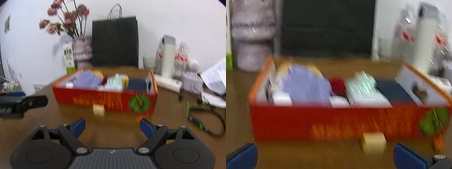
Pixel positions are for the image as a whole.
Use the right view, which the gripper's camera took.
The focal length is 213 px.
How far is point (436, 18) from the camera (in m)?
0.503
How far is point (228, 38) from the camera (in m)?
0.551
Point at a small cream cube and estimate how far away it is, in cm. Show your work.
Position in the image: (373, 142)
Endpoints: (361, 143), (386, 142)
Apparent size = sqrt((386 - 361)**2 + (143 - 142)**2) = 25 px
True size ~ 3.7 cm
Distance = focal length * true size / apparent size = 213 * 3.7 / 25 = 31.5 cm
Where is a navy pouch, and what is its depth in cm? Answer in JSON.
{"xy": [393, 88], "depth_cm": 44.5}
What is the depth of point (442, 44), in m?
0.623
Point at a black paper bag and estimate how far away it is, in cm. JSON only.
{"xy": [329, 6], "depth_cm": 52.4}
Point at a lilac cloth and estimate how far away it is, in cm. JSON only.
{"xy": [307, 86], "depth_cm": 38.2}
